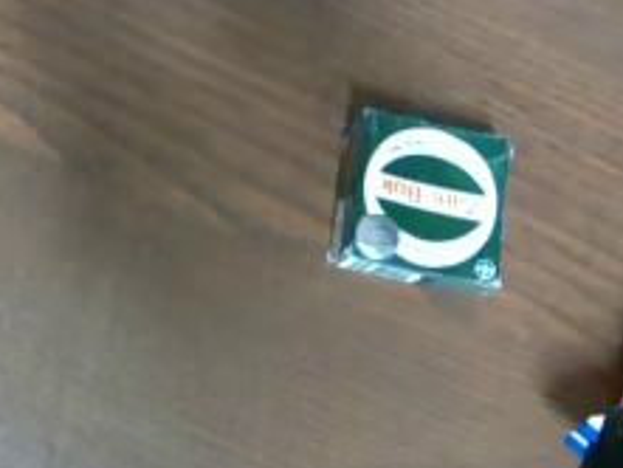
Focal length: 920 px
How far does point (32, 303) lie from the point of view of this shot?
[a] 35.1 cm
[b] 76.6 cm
a
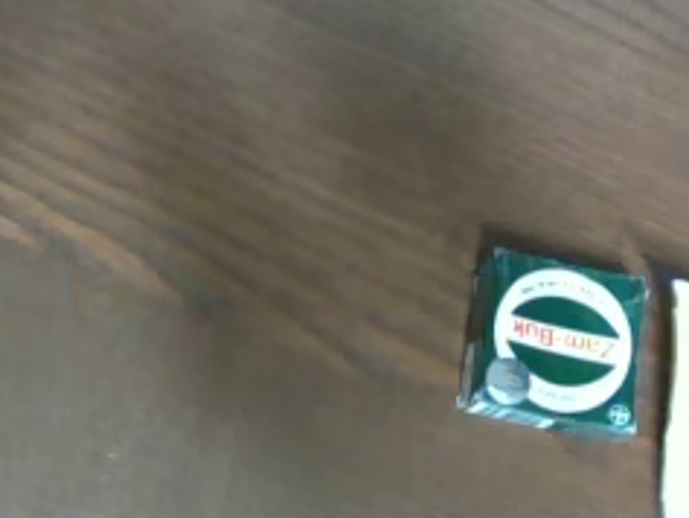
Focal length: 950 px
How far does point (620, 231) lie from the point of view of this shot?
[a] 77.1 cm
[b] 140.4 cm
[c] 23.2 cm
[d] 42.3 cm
d
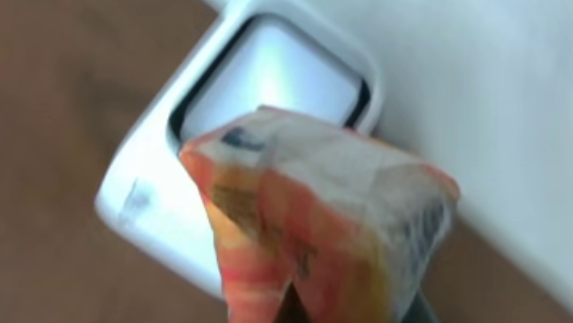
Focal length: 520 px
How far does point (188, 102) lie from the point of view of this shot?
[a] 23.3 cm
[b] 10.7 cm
a
